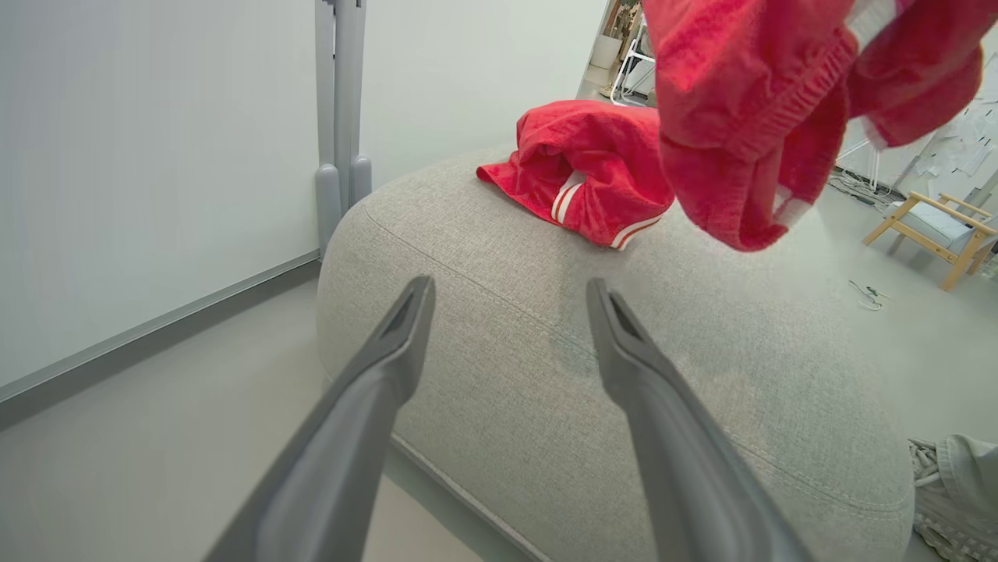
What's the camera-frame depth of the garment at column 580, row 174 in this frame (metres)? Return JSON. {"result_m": 0.362}
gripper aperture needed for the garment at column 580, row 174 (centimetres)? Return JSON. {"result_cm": 11.3}
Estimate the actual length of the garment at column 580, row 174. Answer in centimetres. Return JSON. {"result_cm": 16.2}
